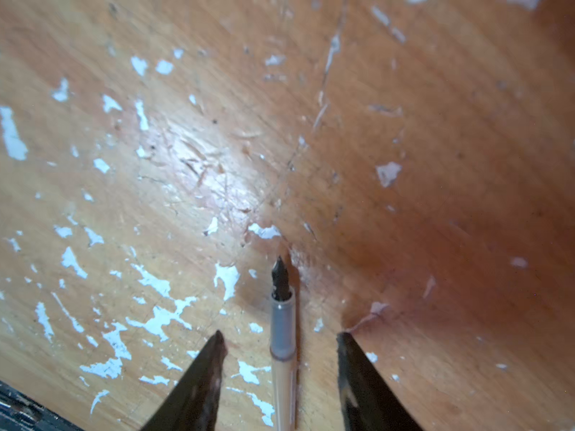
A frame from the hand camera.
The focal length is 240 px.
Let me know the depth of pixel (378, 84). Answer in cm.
Estimated at 6 cm.
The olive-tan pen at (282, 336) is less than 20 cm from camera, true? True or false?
true
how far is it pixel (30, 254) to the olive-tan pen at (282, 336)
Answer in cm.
The distance is about 13 cm.
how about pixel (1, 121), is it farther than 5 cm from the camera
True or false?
true
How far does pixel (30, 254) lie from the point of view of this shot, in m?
Estimated at 0.12 m.
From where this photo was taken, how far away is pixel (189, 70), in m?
I'd say 0.07 m.
